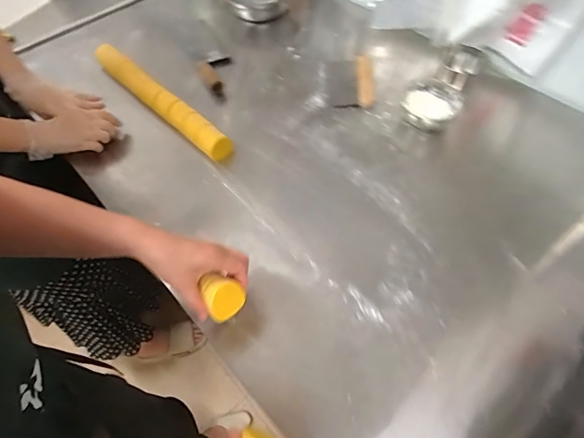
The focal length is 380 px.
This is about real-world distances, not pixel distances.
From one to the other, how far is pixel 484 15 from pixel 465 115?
0.20 metres

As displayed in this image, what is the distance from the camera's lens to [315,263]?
1.947ft

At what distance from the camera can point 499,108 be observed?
765 mm

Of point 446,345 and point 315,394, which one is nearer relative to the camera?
point 315,394

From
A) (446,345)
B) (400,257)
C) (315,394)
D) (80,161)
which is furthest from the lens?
(446,345)

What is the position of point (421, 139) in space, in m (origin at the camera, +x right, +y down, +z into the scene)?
(0.251, -0.154, 0.726)

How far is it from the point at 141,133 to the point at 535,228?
0.75 metres

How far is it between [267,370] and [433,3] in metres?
0.80

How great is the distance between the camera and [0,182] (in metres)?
0.41

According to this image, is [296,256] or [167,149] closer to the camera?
[296,256]

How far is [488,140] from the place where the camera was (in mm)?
721

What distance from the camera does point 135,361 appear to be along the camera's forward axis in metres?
1.30

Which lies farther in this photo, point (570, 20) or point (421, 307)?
point (570, 20)

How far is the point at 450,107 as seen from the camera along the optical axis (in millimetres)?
719

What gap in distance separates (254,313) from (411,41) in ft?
2.41

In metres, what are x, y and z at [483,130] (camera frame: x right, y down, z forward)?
(0.377, -0.173, 0.733)

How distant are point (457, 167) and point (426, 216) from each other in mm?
134

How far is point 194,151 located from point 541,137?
0.67m

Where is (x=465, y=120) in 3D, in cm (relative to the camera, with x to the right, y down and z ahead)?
(35.4, -20.0, 75.9)

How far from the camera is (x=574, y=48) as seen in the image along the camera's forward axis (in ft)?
2.22

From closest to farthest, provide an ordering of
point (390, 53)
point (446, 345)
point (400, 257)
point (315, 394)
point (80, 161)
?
1. point (315, 394)
2. point (400, 257)
3. point (80, 161)
4. point (446, 345)
5. point (390, 53)

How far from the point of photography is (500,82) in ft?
2.61

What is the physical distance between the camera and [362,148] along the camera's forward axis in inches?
27.97
